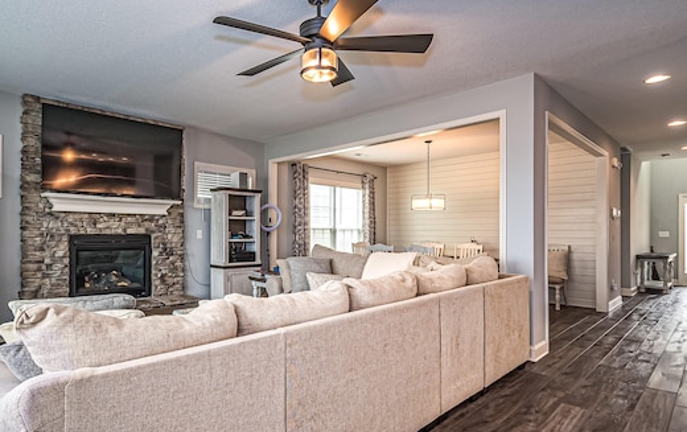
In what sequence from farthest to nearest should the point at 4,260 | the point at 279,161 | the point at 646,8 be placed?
the point at 279,161 → the point at 4,260 → the point at 646,8

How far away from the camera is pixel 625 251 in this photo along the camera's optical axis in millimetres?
7558

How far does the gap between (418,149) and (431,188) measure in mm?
1434

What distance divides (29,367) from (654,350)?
5.25 metres

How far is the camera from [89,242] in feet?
16.8

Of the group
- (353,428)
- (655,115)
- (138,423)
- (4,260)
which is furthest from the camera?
(655,115)

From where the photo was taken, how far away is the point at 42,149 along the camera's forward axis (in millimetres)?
4795

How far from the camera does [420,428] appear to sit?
2.35 meters

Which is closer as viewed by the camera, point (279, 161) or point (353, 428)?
point (353, 428)

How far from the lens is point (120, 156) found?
213 inches

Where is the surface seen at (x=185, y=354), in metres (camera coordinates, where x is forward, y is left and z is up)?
(1.35, 0.54, -0.47)

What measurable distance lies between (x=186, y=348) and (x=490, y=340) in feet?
7.78

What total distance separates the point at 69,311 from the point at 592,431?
290cm

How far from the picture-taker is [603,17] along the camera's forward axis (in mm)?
2975

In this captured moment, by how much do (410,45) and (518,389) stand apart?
8.76 feet

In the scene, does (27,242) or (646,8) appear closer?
(646,8)

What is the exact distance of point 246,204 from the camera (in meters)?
6.65

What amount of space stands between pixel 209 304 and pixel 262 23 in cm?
231

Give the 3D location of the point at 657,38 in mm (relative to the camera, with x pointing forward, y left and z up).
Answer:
(3306, -2476, 1394)

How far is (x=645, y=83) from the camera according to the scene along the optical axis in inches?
168

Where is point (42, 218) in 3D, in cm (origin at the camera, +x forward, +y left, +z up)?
(479, 360, -4)

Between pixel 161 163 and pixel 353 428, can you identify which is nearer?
pixel 353 428

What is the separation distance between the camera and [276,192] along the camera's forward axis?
7.04 m
